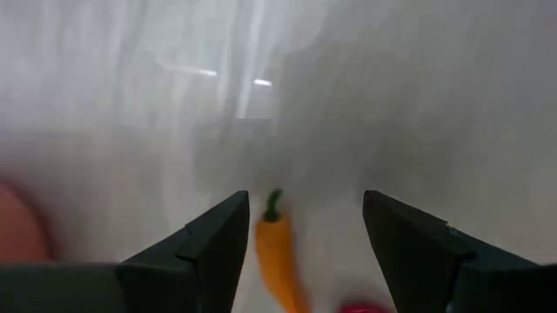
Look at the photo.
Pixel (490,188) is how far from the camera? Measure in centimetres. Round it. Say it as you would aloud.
eleven centimetres
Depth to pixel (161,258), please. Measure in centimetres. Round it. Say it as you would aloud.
six centimetres
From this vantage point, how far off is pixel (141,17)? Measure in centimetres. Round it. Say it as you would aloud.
ten centimetres
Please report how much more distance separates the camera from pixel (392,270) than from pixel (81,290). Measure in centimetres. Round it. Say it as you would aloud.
five centimetres
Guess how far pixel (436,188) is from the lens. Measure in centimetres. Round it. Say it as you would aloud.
eleven centimetres
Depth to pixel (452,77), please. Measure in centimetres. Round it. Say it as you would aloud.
ten centimetres
